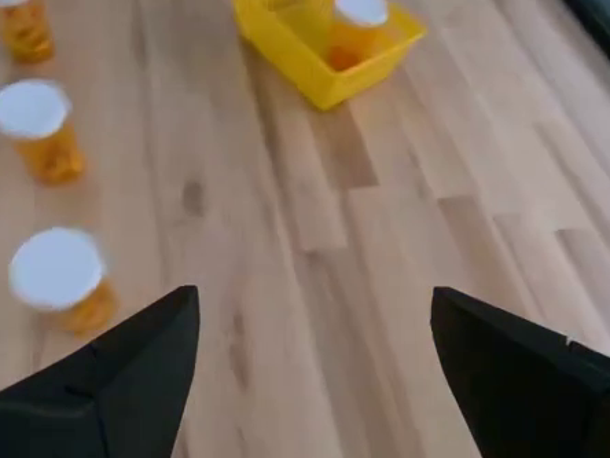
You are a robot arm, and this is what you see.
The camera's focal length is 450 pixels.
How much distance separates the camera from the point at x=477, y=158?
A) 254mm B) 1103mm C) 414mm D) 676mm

C) 414mm

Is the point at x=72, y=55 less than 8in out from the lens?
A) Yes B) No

B) No

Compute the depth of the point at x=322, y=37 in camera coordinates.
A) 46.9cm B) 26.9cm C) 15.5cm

A) 46.9cm

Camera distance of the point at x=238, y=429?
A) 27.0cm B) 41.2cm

A) 27.0cm

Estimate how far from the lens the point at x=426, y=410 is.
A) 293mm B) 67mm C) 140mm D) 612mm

A) 293mm

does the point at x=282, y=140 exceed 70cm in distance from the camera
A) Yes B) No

B) No

